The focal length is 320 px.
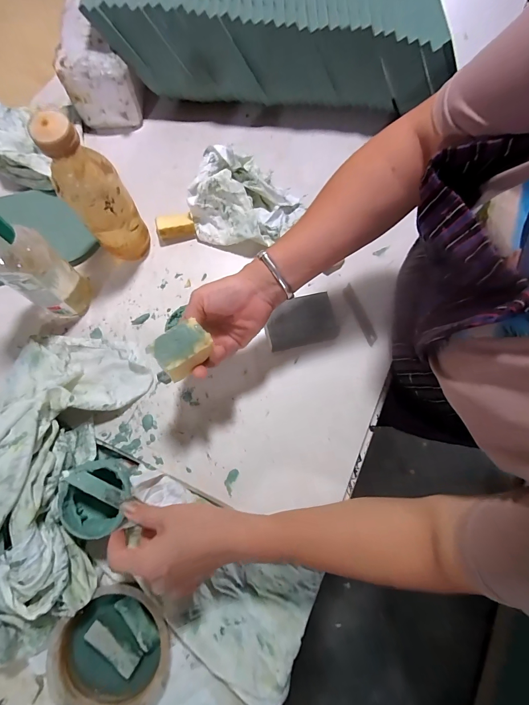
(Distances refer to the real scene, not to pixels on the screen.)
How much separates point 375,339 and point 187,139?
48.1 centimetres

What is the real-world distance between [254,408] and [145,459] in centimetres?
15.7

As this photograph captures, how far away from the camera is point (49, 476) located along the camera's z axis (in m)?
0.371

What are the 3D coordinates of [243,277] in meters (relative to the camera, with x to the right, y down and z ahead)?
(-0.022, -0.080, 0.341)

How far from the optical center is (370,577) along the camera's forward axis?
0.308 meters

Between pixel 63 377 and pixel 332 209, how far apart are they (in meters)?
0.387

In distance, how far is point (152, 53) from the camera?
48.6 cm

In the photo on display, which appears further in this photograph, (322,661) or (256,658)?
(322,661)

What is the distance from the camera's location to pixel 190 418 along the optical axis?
0.436 meters

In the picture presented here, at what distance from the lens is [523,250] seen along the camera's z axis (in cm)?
22.1

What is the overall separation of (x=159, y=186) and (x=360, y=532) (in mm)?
572

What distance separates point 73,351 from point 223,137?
0.449 m

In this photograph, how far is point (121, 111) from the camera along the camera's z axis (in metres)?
0.540

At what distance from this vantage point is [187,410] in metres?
0.439

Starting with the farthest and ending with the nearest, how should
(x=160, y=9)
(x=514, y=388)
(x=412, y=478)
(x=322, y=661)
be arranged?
(x=412, y=478), (x=322, y=661), (x=160, y=9), (x=514, y=388)

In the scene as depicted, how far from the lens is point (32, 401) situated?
15.24 inches

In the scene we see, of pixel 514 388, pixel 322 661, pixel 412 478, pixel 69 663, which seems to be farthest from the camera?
pixel 412 478

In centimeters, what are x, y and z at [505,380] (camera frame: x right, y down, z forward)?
(16.9, 1.9, 22.6)

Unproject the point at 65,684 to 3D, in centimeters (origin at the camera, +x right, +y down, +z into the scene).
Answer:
(-21.9, 36.5, 35.3)

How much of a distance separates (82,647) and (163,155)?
0.712m

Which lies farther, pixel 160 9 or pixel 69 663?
pixel 160 9

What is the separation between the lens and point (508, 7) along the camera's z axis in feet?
2.423

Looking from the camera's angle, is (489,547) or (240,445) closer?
(489,547)
